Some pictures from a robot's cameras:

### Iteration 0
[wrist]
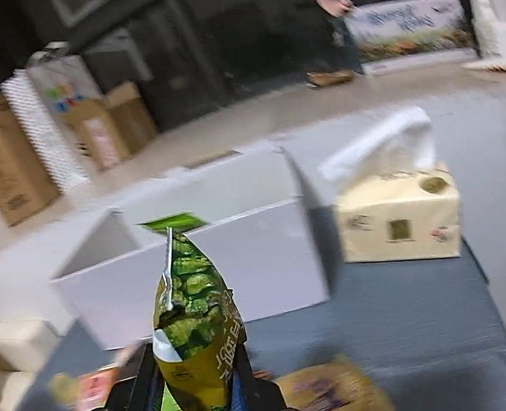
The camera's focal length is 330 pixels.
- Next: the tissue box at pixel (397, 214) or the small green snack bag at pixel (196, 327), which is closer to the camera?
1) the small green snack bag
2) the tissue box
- 1)
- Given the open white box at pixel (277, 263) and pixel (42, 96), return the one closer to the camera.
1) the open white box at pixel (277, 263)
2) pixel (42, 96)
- 1)

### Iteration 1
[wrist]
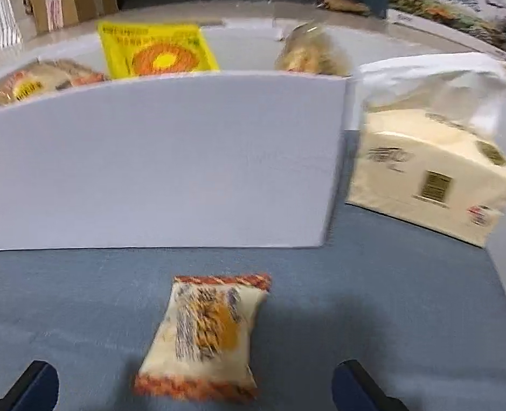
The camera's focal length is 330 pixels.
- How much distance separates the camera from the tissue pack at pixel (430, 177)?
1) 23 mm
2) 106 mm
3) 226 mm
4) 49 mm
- 3)
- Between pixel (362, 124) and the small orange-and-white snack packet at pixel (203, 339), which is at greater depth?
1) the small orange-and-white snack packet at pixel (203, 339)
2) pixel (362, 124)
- 2)
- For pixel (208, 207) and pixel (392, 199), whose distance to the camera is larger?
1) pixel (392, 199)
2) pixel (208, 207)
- 1)
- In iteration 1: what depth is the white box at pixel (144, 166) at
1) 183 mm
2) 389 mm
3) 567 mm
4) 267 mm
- 1)
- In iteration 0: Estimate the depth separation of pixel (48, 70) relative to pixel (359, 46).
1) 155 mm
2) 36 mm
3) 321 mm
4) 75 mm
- 1)
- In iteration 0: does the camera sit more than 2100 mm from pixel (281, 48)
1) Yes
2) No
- 2)
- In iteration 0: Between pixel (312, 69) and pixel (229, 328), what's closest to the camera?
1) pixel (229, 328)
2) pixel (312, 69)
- 1)
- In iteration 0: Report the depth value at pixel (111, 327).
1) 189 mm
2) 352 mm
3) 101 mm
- 2)
